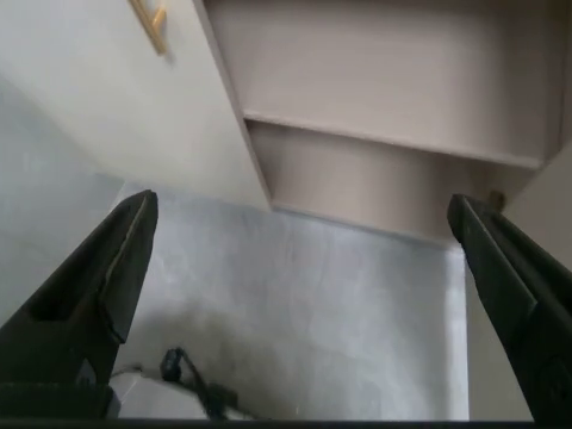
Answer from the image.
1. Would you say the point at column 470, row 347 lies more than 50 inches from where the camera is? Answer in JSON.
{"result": false}
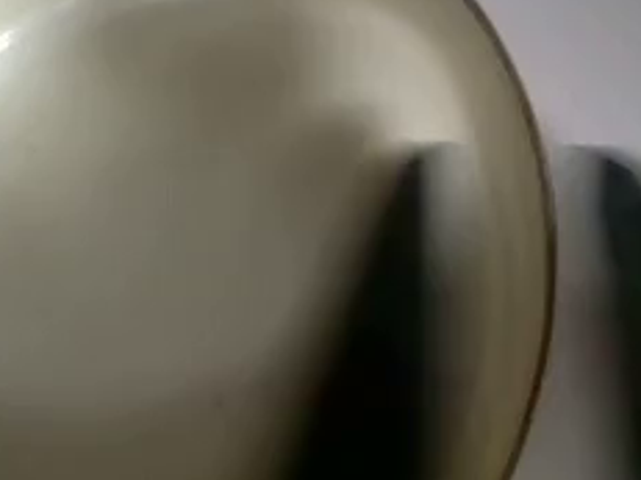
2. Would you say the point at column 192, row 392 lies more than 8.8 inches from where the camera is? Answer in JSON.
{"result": false}
